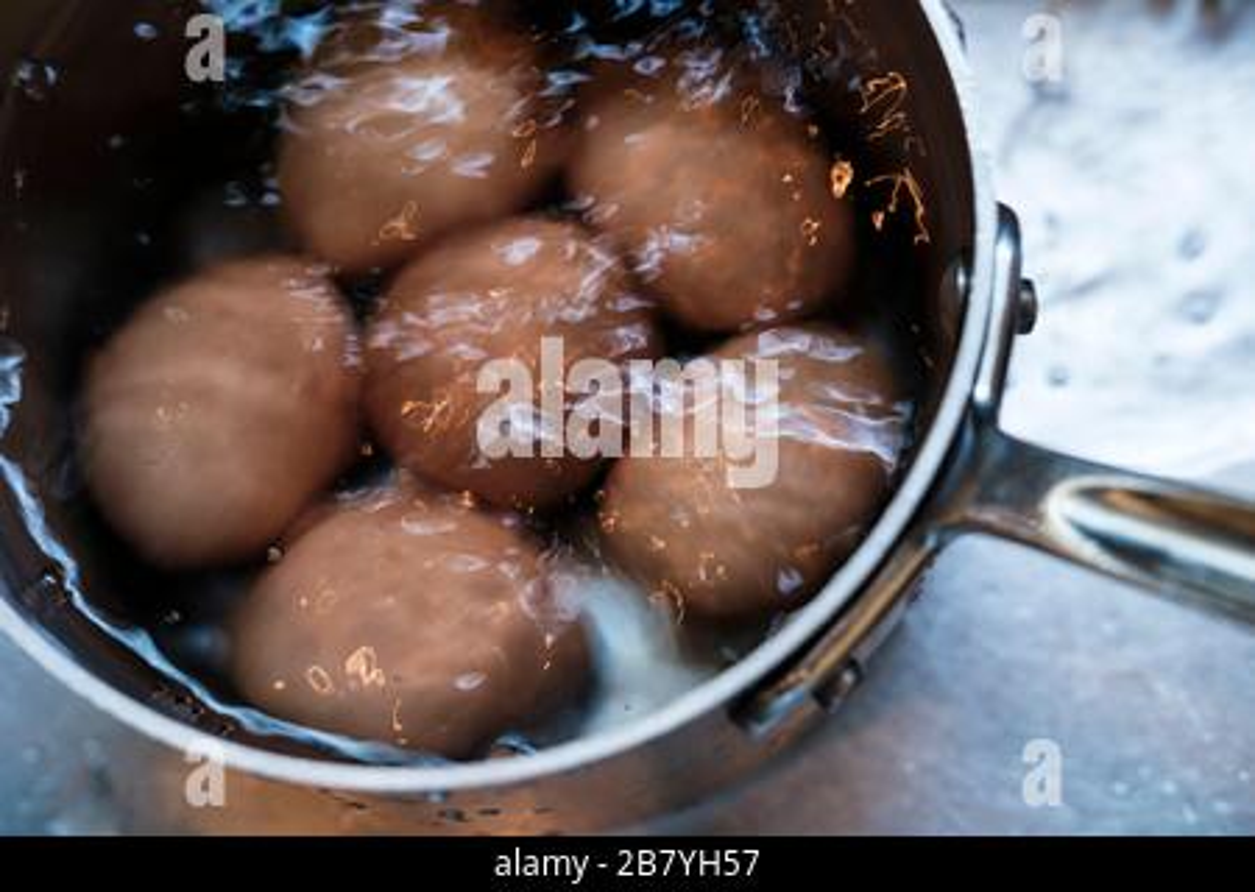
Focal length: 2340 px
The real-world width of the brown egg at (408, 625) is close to 4.0 cm.
